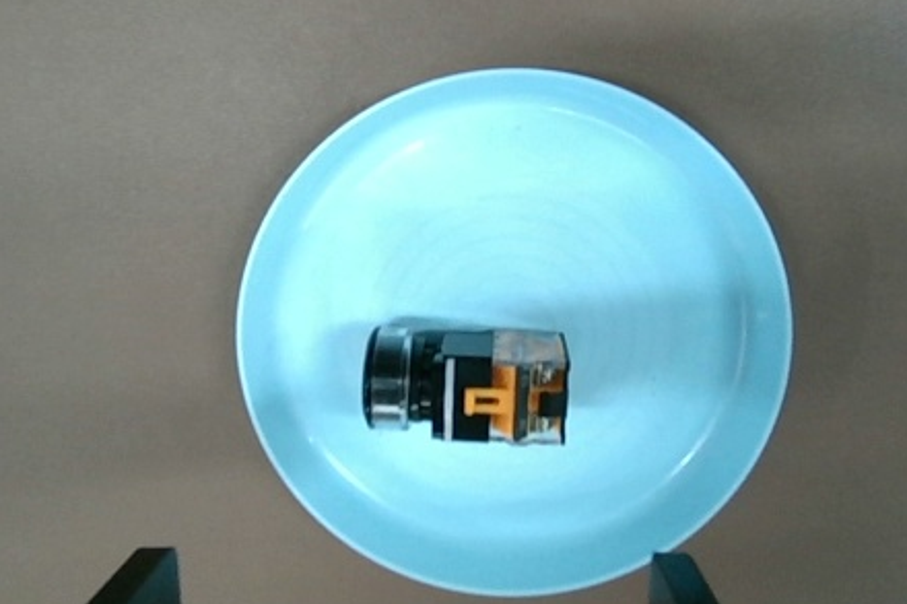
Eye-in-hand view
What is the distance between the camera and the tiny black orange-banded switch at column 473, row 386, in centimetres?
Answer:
25.3 centimetres
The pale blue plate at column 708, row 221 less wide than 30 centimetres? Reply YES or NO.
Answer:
YES
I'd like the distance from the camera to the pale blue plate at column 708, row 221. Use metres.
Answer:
0.265 metres
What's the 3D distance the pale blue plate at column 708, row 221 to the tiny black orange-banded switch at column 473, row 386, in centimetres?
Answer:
9.5 centimetres
